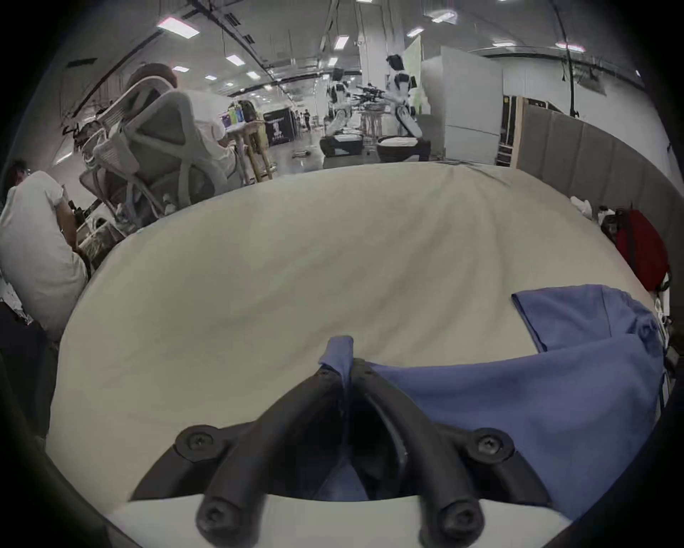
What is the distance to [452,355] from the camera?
0.474 ft

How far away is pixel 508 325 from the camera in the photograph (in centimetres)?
15.1

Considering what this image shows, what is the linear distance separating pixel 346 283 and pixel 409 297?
0.221 feet

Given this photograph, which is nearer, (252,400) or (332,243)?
(252,400)

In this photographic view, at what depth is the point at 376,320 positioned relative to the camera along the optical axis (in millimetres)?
182

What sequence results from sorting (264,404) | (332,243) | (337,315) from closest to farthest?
(264,404) → (337,315) → (332,243)

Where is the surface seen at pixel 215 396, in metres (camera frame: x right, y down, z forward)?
(-0.114, 0.110, 0.138)

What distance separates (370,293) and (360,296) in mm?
10

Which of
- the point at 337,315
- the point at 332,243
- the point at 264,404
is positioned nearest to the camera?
the point at 264,404

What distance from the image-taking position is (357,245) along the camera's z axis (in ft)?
0.845

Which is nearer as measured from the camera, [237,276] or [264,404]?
[264,404]

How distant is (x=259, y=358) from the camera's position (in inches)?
6.52

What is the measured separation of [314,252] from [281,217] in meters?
0.128

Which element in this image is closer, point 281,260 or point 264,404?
point 264,404

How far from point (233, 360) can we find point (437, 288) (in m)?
0.217

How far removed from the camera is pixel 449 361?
0.464 ft

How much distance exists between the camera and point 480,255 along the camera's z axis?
0.222 meters

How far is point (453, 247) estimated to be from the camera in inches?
9.33

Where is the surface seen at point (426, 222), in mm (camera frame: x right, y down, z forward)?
(124, -76, 275)

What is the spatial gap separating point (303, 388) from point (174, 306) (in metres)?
0.258

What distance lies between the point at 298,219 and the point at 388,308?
0.217 m

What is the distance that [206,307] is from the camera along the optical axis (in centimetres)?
21.3

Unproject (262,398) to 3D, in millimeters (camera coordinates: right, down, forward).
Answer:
(-65, 101, 139)
